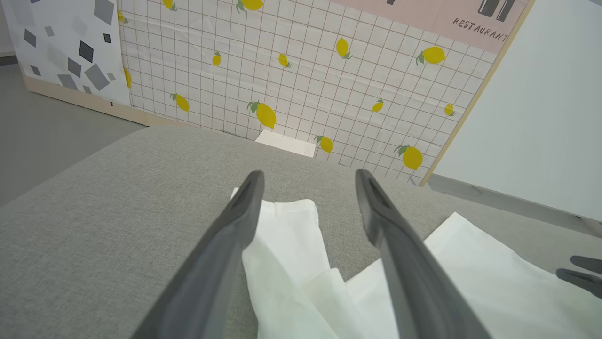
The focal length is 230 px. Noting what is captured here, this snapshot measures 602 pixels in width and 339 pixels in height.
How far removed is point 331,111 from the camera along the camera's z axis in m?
0.834

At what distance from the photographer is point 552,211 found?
1.149 meters

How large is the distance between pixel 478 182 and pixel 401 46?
2.671ft

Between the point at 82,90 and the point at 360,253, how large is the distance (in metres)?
1.269

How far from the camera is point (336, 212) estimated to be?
28.1 cm

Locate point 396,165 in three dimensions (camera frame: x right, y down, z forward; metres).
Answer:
(0.379, 0.017, 0.904)

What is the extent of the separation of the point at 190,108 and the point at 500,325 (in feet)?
3.317

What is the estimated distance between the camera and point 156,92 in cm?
89.1

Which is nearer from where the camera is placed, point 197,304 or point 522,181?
point 197,304

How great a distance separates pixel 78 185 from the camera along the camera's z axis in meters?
0.241

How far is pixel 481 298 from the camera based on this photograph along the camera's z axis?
21.9 centimetres

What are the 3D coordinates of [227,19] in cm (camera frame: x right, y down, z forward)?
(-23.4, -45.5, 72.6)

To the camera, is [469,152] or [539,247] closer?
[539,247]

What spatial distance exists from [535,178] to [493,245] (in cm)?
113.1

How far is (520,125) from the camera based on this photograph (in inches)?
36.40

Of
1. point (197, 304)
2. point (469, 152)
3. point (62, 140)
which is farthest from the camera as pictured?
point (469, 152)

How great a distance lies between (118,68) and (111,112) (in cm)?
22.1

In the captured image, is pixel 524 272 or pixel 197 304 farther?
pixel 524 272

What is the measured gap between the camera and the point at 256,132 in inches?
36.23

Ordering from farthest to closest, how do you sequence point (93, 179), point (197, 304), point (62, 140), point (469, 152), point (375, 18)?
1. point (469, 152)
2. point (62, 140)
3. point (375, 18)
4. point (93, 179)
5. point (197, 304)

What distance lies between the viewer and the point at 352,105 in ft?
2.669

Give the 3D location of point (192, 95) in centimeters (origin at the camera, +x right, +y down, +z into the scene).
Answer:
(-41.7, -25.0, 87.7)

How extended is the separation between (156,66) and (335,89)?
0.668 metres
